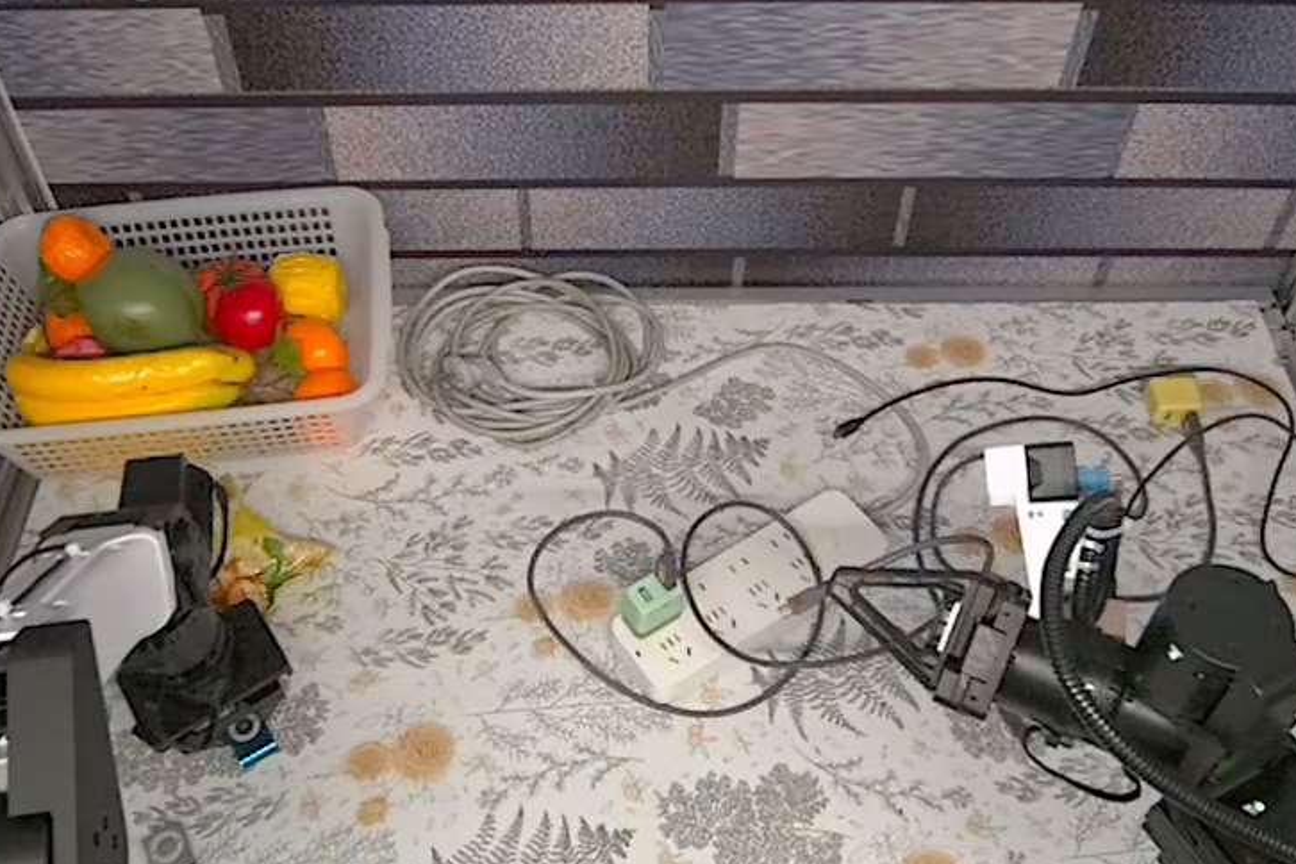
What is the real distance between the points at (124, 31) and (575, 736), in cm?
67.1
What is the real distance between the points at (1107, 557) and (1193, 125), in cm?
61.4
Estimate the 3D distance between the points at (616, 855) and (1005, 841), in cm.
27.3
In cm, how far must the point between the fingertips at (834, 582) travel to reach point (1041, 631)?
11.3
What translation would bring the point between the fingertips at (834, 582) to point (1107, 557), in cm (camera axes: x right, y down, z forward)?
14.2, -1.7, -2.6
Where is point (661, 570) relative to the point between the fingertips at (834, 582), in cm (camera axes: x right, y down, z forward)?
-9.0, 1.9, 21.8
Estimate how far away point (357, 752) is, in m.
0.945
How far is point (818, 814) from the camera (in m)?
0.917
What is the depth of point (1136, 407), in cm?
115.7
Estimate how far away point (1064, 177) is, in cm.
118.6
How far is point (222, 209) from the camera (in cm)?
117.0
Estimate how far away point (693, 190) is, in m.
1.186
